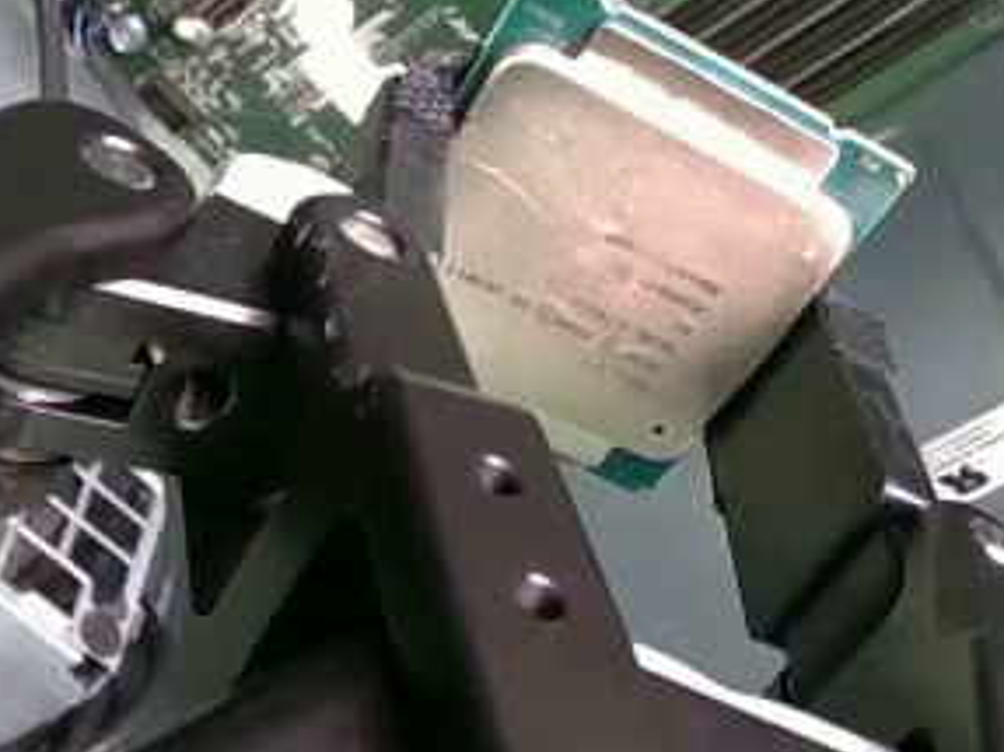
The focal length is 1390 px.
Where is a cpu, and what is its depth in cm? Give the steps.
Location: (645, 246)
Endpoints: (454, 81), (772, 344)
Size in pixels = √((772 - 454)² + (344 - 81)²) = 413 px
Real size ≈ 4.5 cm
Distance from the camera = focal length · real size / size in pixels = 1390 · 4.5 / 413 = 15.1 cm
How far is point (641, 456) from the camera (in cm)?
16.5
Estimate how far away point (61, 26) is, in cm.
27.3
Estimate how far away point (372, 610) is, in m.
0.087
